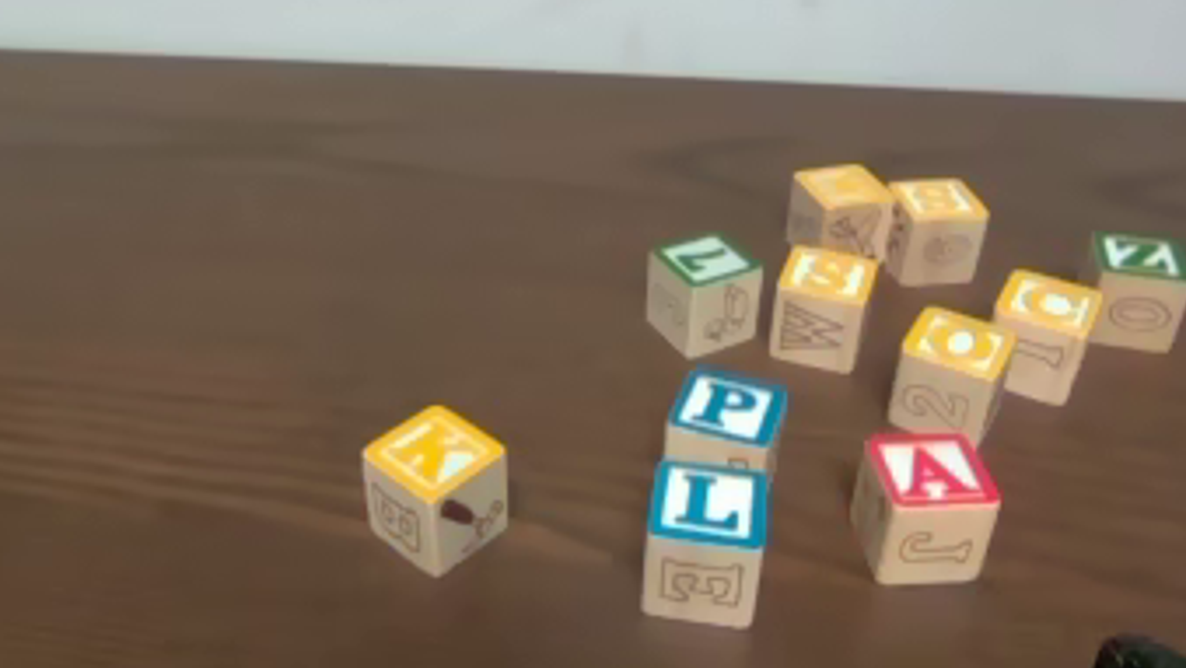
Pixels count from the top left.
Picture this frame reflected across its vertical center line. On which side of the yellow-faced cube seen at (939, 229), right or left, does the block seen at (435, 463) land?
right
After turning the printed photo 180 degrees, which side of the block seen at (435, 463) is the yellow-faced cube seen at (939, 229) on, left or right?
left
